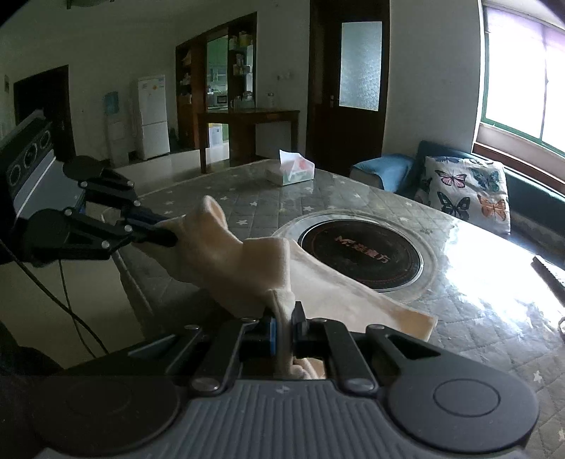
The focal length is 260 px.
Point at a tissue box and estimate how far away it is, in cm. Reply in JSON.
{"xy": [291, 169], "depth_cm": 73.4}
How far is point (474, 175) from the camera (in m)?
1.321
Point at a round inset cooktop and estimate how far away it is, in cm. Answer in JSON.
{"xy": [360, 250], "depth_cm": 47.9}
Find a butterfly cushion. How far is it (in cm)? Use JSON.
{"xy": [465, 194], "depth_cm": 130.0}
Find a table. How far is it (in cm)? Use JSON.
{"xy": [476, 307], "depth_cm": 33.4}
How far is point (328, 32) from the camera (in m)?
2.039
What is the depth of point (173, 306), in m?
0.342
